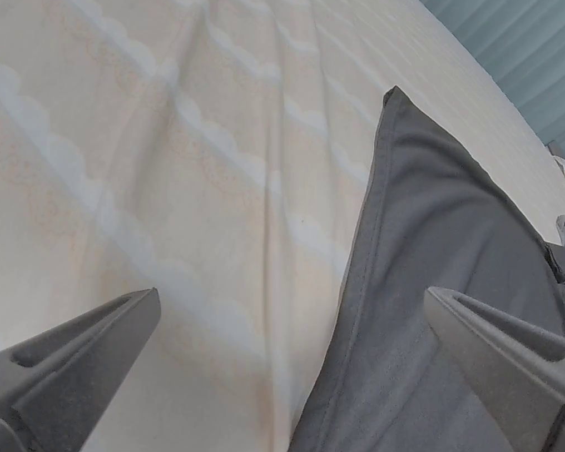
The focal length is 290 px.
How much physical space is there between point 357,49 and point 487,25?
54.34 inches

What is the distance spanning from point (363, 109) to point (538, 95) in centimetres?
167.0

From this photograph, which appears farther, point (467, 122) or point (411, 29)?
point (411, 29)

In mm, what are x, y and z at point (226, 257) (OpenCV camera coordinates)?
(-27, 16, 143)

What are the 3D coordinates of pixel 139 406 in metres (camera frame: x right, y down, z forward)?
(-0.055, 0.074, 0.103)

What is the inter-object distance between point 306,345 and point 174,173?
11.1cm

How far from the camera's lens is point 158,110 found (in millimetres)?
139

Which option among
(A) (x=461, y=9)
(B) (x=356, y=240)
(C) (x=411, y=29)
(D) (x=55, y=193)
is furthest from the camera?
(A) (x=461, y=9)

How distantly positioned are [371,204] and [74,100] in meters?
0.199

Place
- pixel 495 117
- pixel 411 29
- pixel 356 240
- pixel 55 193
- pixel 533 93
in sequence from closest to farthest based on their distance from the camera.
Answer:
1. pixel 55 193
2. pixel 356 240
3. pixel 411 29
4. pixel 495 117
5. pixel 533 93

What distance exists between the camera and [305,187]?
0.183 m

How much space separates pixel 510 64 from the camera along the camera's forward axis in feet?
3.586

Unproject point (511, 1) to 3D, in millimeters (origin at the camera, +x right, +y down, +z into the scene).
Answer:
(1123, -999, 865)

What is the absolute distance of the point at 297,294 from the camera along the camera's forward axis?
6.21 inches

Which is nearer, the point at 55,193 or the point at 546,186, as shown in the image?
the point at 55,193

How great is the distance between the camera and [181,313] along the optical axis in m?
0.124

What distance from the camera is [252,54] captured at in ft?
0.656

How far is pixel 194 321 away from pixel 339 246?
98mm

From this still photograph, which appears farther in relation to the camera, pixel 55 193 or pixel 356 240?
pixel 356 240

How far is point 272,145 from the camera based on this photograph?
0.585ft

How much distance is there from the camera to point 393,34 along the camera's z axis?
0.418 metres

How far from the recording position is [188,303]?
4.98 inches

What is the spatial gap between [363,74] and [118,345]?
1.064 ft
